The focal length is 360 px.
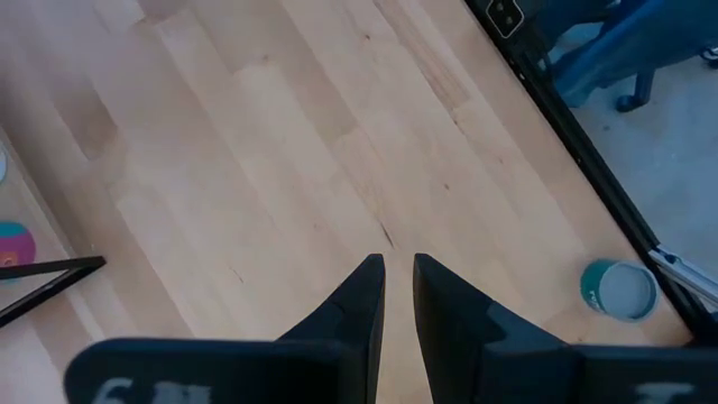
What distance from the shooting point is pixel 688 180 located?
128.4 centimetres

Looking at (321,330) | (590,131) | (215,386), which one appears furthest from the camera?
(590,131)

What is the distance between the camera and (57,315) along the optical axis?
0.393 metres

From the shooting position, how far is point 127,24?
42.1 centimetres

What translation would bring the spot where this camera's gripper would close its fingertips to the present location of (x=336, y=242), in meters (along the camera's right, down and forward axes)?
(-0.040, 0.023, 0.300)

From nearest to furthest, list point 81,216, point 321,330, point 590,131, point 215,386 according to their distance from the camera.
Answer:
point 215,386
point 321,330
point 81,216
point 590,131

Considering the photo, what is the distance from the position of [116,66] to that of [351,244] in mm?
342

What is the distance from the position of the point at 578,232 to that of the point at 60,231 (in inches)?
22.17

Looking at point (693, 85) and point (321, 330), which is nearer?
point (321, 330)

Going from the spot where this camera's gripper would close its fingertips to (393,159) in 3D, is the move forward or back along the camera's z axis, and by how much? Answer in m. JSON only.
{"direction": "forward", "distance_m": 0.309}

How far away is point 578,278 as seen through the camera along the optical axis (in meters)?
0.415

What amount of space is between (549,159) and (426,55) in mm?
190

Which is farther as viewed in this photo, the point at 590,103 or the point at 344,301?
the point at 590,103

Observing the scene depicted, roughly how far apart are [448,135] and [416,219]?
10.5cm

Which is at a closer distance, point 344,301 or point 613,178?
point 344,301

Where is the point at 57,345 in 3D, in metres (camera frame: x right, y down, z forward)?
(-0.331, 0.152, 0.391)

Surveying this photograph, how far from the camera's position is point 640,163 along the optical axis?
4.207ft

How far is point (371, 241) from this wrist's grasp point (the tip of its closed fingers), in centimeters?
30.2

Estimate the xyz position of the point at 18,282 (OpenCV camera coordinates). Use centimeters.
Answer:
(-33.7, 7.5, 35.3)

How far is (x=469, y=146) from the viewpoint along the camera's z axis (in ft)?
1.388

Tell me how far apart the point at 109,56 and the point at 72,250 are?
225mm

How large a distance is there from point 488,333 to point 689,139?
1712 mm

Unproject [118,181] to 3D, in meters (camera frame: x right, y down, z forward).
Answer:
(-0.276, -0.028, 0.407)

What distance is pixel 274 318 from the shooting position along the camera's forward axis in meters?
0.401

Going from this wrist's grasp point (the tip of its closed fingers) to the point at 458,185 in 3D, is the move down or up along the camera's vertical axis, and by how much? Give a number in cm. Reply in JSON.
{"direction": "up", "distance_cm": 4.2}

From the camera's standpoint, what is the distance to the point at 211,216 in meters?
0.407

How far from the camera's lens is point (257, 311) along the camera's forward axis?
40.1 centimetres
